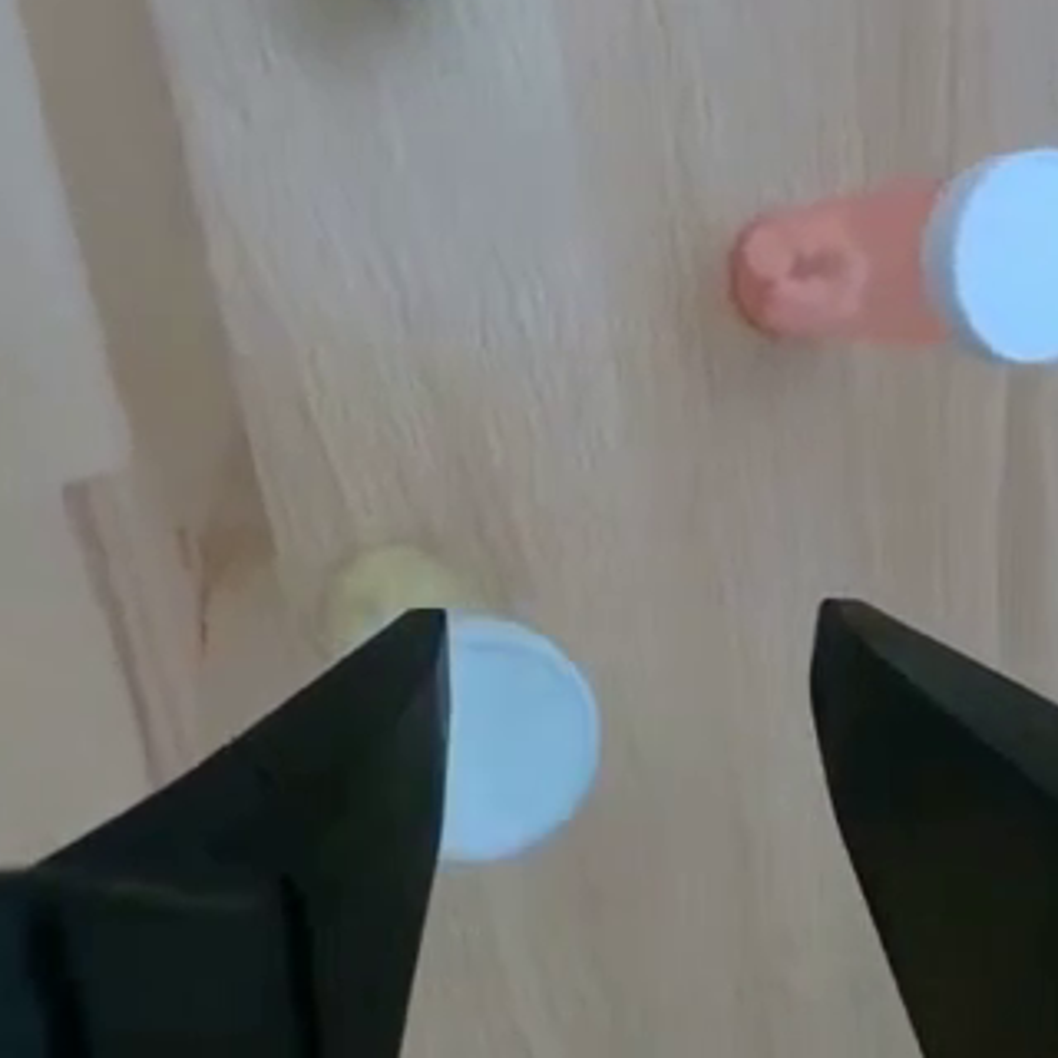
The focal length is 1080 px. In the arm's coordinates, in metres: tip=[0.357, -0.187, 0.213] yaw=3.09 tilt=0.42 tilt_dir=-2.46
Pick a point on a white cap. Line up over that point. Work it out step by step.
White cap: pixel (510, 735)
Where the gripper would land: (458, 548)
Gap right in the picture ~ -0.009 m, ignoring height (the point only appears right of the landing spot because of the viewpoint)
Gap up in the picture ~ -0.011 m
Picture right, in the arm's axes = (cos(yaw), sin(yaw)) = (cos(3.09), sin(3.09)) = (-0.999, 0.052)
Picture up, in the arm's axes = (-sin(yaw), cos(yaw)) = (-0.052, -0.999)
Move = gap right * picture right + gap up * picture up = -0.009 * (-0.999, 0.052) + (-0.011) * (-0.052, -0.999) = (0.010, 0.011) m
New position = tip + move = (0.357, -0.187) + (0.010, 0.011) = (0.367, -0.176) m
Distance to move = sqrt(0.010**2 + 0.011**2) = 0.015 m
Lined up before moving (within 0.02 m)? 0.015 < 0.02, so yes
